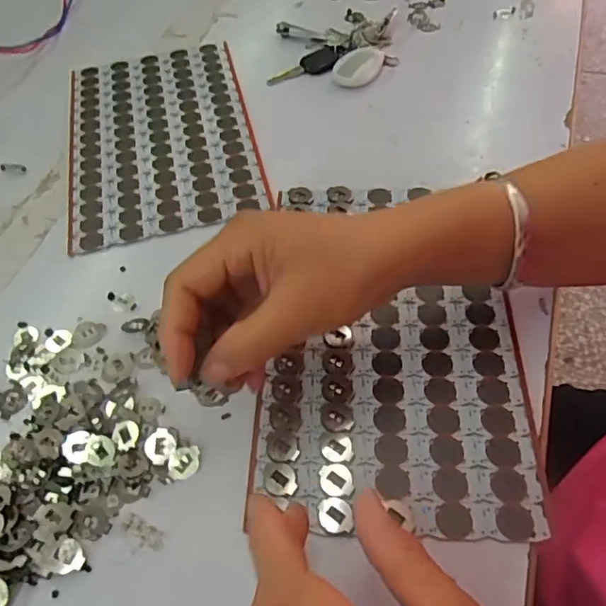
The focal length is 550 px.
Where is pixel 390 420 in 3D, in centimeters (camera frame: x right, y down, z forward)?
(5.0, 6.7, 31.4)

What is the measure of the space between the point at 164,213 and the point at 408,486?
268 millimetres

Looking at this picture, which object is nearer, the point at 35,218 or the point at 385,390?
the point at 385,390

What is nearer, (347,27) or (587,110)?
(347,27)

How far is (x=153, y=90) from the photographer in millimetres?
523

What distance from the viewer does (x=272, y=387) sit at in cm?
32.9

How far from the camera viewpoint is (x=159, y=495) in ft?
0.982

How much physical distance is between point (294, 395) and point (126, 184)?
240mm

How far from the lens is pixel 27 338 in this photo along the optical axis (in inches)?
14.43

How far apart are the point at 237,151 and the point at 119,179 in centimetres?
9.9

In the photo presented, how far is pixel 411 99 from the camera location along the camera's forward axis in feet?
1.548

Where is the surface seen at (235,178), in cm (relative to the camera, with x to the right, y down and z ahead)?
(-5.4, -10.0, 44.2)

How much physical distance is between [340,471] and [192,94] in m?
0.381

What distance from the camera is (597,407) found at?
0.514 metres

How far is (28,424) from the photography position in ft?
1.069

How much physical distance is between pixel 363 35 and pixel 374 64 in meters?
0.052

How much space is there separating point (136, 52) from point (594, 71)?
163.3cm

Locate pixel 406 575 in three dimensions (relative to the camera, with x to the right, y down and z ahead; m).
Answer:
(0.039, 0.104, 0.209)

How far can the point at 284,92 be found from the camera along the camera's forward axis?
51.2 centimetres

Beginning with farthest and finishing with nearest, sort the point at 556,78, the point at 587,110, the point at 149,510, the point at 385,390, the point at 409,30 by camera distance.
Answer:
the point at 587,110 → the point at 409,30 → the point at 556,78 → the point at 385,390 → the point at 149,510

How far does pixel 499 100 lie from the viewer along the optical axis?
1.572 feet

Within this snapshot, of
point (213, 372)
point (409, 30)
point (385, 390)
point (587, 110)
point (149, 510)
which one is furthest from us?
point (587, 110)

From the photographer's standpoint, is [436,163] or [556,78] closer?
[436,163]
